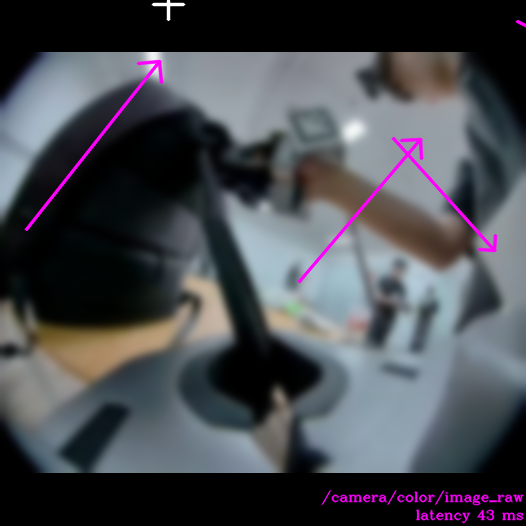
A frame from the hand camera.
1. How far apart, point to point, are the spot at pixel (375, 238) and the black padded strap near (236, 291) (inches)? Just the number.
241.3
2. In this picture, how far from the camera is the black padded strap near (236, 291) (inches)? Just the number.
3.1
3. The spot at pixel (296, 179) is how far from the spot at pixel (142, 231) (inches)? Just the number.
9.2
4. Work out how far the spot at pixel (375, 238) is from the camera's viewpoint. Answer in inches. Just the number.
166.8
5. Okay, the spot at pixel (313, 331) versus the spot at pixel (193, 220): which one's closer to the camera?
spot at pixel (193, 220)
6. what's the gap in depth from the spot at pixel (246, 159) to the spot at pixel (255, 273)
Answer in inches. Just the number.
187.8
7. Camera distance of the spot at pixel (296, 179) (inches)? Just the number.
6.5
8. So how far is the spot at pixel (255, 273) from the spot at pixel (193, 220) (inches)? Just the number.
185.8
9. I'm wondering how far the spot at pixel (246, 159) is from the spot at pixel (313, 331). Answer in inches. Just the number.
23.3
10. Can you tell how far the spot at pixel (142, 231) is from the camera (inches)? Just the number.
5.6
